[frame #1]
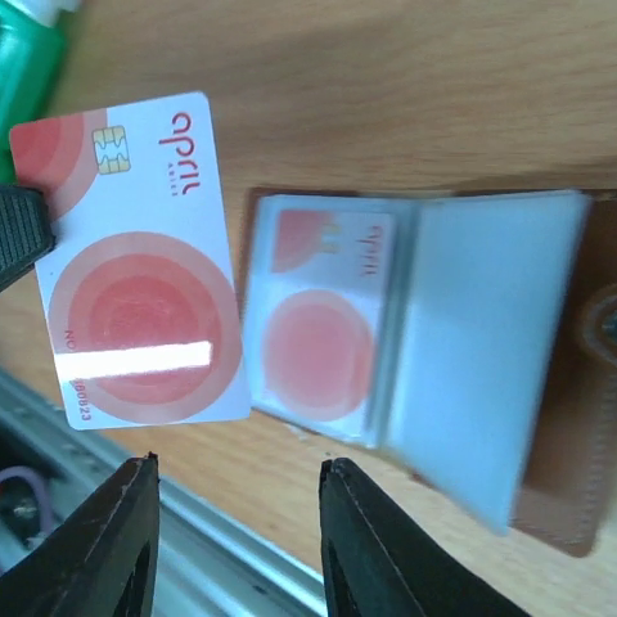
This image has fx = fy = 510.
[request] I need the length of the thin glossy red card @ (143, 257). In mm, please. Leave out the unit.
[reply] 83
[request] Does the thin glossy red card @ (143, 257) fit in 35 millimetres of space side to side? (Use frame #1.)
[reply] No.
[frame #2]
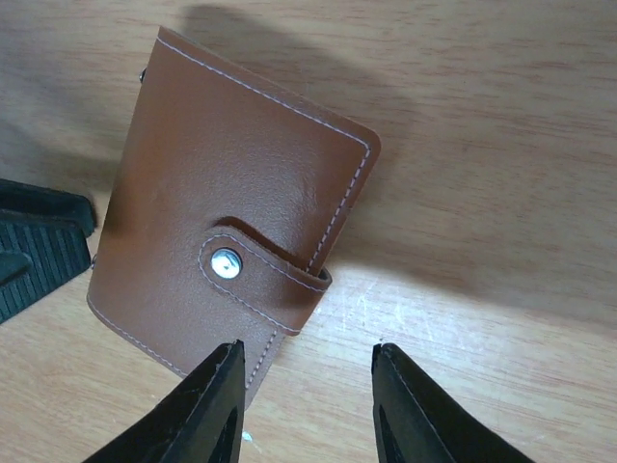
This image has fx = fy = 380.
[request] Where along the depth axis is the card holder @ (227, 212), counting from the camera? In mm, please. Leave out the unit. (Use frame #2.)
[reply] 110
